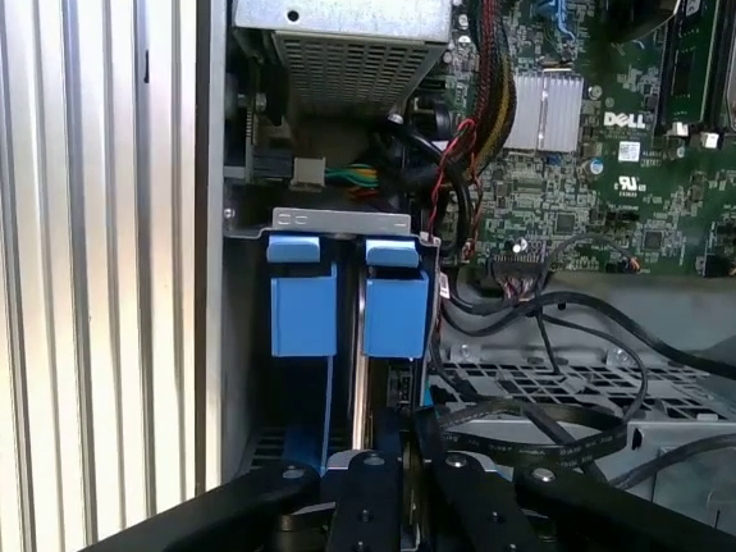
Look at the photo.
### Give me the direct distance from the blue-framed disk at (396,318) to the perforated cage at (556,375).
Around 17.9 centimeters.

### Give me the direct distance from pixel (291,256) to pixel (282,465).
Around 7.2 centimeters.

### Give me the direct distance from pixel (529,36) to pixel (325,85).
Around 14.8 centimeters.

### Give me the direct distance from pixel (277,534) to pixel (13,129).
Around 31.2 centimeters.

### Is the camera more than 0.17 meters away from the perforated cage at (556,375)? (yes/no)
yes

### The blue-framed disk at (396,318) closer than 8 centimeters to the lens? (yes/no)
no

